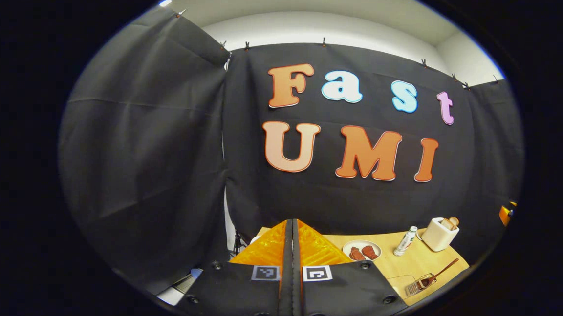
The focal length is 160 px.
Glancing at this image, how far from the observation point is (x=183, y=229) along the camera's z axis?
2.015ft

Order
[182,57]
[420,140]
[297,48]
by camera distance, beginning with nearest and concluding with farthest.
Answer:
[182,57] < [420,140] < [297,48]

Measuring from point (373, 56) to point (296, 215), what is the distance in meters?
1.255

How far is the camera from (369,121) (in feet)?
2.356

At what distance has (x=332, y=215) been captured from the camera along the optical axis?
2.672 feet

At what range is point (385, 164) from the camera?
27.72 inches

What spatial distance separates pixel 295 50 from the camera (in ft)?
2.603

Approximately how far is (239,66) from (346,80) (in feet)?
2.433

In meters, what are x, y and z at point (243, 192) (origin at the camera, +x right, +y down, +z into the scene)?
(-0.262, 0.272, 1.028)

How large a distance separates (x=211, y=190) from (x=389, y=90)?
125.6 centimetres

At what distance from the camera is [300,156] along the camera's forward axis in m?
0.836

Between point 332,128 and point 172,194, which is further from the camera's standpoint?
point 332,128

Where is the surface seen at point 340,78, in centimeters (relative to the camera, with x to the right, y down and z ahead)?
(33.7, -52.2, 74.8)

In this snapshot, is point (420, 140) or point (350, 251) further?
point (420, 140)

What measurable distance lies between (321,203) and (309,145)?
0.379 meters

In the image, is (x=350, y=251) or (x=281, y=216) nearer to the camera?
(x=350, y=251)

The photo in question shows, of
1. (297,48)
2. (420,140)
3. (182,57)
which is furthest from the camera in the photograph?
(297,48)

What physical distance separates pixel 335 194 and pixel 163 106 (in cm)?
98.2

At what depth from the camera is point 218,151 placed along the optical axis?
93.7 centimetres

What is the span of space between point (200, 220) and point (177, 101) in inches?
28.86

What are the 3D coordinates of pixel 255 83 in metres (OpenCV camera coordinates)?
(-0.174, -0.540, 0.890)

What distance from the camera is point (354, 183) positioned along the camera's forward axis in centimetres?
76.5

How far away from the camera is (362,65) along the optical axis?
693 mm
